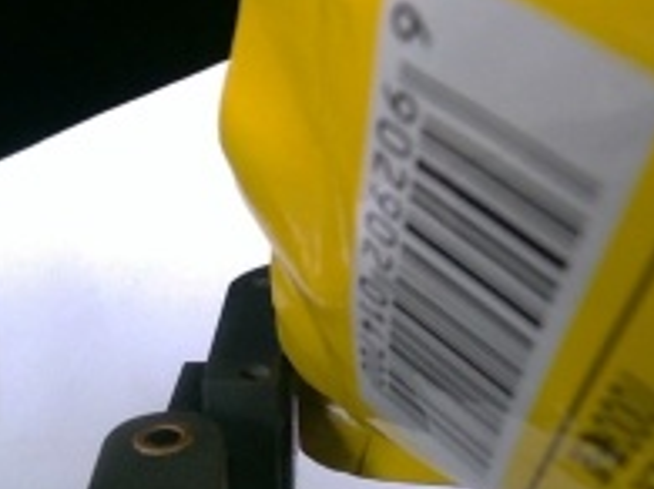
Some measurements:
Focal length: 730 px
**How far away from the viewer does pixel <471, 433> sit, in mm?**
72 mm.

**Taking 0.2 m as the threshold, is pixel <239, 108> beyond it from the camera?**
No.

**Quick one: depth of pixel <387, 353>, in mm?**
77 mm.

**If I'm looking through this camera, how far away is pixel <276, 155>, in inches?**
3 in.

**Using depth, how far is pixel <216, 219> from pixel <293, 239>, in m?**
0.25 m.

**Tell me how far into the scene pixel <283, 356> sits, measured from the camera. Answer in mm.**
107 mm.

